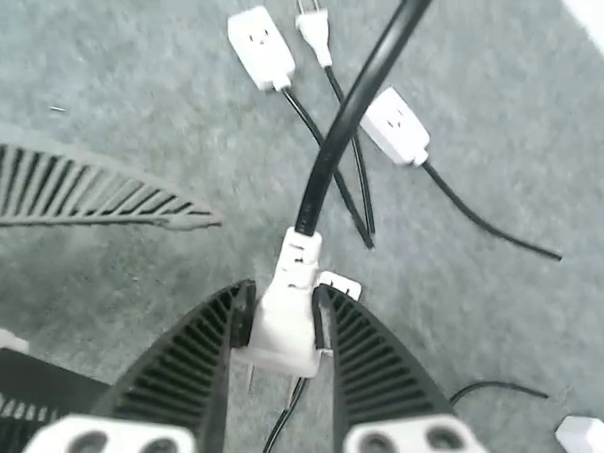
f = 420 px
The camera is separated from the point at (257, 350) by 12 cm.
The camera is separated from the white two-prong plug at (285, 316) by 12 cm.
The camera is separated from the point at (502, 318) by 32 cm.
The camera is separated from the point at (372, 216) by 31 cm.
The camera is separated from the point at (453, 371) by 31 cm.
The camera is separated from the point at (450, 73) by 35 cm.
